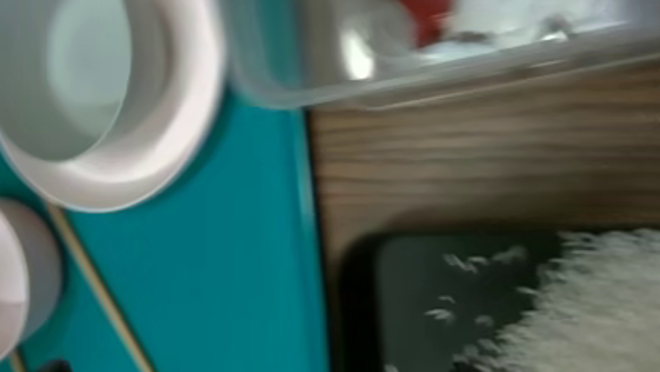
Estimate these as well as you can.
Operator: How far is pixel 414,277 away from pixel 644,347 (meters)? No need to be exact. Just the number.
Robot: 0.10
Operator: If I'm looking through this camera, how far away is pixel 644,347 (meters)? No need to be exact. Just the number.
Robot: 0.25
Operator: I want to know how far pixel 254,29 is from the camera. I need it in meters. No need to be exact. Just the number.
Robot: 0.19
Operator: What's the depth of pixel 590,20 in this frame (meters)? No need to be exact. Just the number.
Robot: 0.23
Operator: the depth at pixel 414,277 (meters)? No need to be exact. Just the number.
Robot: 0.28
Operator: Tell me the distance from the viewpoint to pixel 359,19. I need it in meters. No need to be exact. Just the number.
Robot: 0.27
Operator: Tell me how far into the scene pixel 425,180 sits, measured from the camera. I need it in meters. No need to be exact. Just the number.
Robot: 0.27
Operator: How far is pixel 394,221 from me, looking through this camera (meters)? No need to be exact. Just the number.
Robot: 0.28
